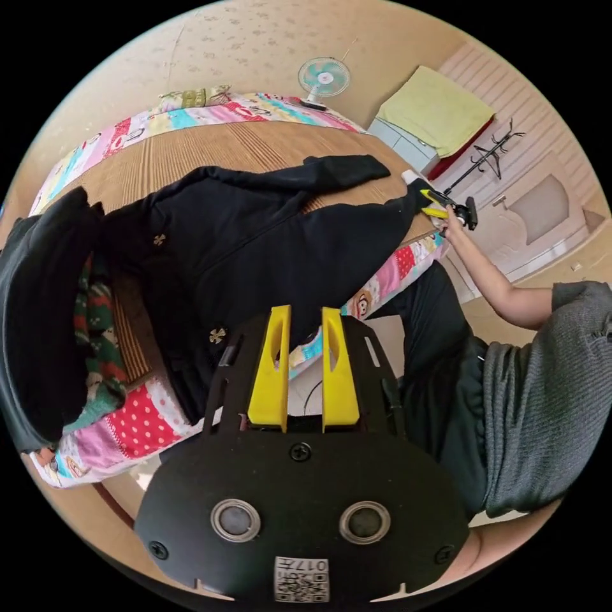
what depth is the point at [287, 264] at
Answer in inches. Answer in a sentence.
The depth of the point at [287, 264] is 13.3 inches.
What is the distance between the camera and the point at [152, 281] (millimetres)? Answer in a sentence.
The point at [152, 281] sits 236 millimetres from the camera.
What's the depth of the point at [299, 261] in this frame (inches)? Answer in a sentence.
The depth of the point at [299, 261] is 13.6 inches.
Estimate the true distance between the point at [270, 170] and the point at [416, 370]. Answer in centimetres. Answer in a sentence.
A straight line from the point at [270, 170] to the point at [416, 370] would be 80.1 centimetres long.
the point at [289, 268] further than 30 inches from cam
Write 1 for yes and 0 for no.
0
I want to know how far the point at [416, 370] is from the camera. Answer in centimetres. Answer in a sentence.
Looking through the camera, the point at [416, 370] is about 49.4 centimetres away.
